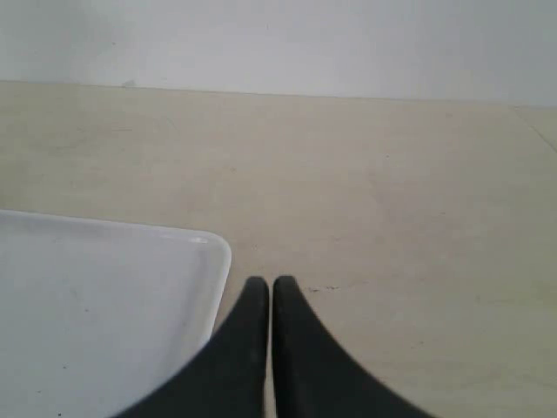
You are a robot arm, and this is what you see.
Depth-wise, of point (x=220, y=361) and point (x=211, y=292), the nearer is point (x=220, y=361).
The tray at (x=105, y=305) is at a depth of thirty-three centimetres.
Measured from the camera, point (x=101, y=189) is forty-five centimetres away.
